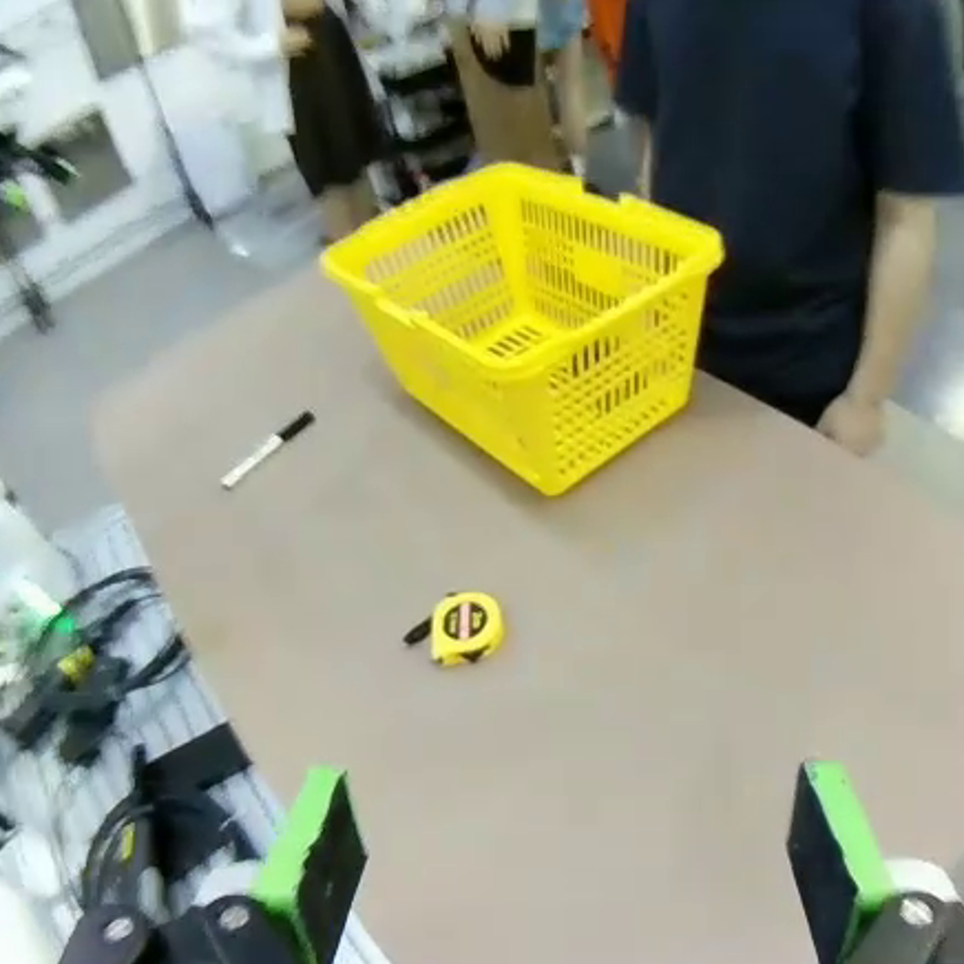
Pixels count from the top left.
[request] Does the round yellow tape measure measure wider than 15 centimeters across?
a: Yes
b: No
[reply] b
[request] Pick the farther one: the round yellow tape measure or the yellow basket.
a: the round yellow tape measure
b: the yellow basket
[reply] b
